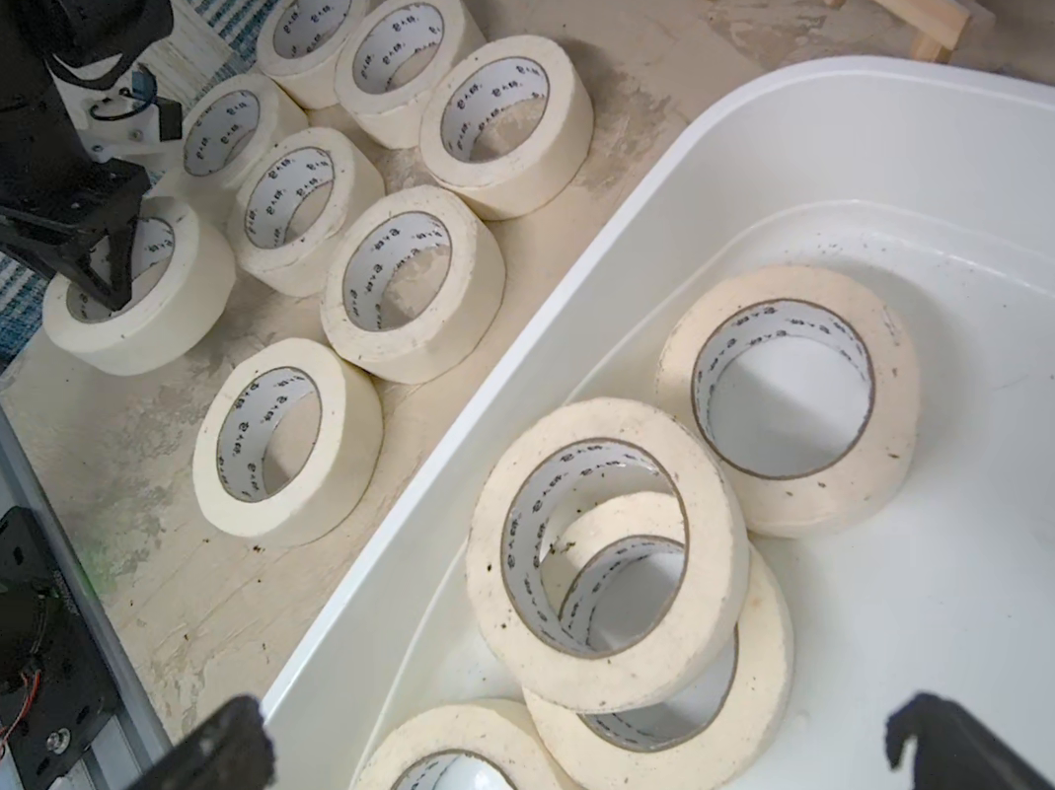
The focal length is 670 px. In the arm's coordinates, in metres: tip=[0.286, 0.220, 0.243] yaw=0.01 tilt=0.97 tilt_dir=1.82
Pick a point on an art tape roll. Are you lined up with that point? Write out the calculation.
Art tape roll: at (781, 302)
Going straight down, the gripper lands at: (755, 735)
Gap right in the image ~ 0.031 m
Gap up in the image ~ 0.174 m
Image right, in the arm's axes = (cos(yaw), sin(yaw)) = (cos(0.01), sin(0.01)) = (1.000, 0.010)
Image up, in the arm's axes = (-sin(yaw), cos(yaw)) = (-0.010, 1.000)
Move = gap right * image right + gap up * image up = 0.031 * (1.000, 0.010) + 0.174 * (-0.010, 1.000) = (0.029, 0.174) m
Goal = tip + move = (0.286, 0.220) + (0.029, 0.174) = (0.315, 0.394) m
Distance to move = sqrt(0.029**2 + 0.174**2) = 0.176 m
Lined up (within 0.02 m)? 0.176 >= 0.02, so no
